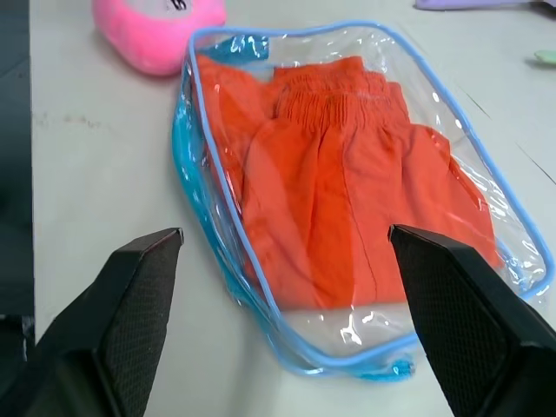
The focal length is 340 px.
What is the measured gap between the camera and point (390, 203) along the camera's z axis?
222mm

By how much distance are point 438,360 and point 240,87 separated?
0.750ft

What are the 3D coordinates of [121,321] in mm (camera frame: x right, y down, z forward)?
(-27, 20, 61)

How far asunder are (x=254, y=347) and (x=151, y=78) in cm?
22.7

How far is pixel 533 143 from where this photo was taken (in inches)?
12.43

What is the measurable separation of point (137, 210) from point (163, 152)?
51 mm

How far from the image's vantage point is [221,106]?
0.24 meters

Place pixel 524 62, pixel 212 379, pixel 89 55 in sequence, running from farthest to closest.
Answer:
pixel 524 62
pixel 89 55
pixel 212 379

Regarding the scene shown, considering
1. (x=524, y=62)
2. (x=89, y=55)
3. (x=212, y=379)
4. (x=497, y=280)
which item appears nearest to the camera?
(x=497, y=280)

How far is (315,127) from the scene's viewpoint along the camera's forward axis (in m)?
0.24

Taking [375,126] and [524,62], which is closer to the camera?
[375,126]

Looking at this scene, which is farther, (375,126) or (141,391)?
(375,126)

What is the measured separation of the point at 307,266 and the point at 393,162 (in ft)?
0.35

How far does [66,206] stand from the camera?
0.691 ft

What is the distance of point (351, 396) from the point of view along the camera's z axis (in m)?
0.17

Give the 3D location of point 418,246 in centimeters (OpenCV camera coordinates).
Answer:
(3.7, 1.0, 8.6)

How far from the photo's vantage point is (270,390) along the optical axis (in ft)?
0.55

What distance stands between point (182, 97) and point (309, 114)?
0.09m

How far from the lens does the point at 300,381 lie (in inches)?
6.71

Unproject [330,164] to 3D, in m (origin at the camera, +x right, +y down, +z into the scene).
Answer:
(0.038, -0.028, 0.226)

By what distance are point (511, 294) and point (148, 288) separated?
71 millimetres

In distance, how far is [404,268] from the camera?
9.5 centimetres

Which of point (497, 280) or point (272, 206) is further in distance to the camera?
point (272, 206)
